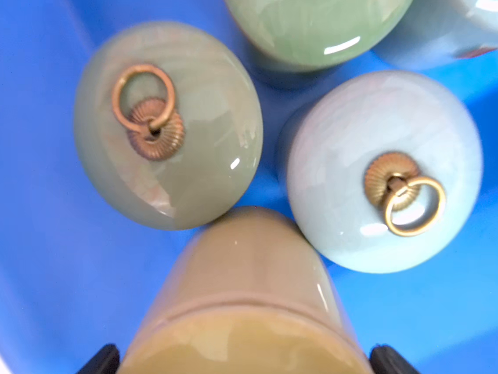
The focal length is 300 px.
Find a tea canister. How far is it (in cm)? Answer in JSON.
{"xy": [167, 120], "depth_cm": 10.7}
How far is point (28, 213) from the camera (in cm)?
11.3
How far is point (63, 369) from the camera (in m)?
0.103
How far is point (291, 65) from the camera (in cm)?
12.1
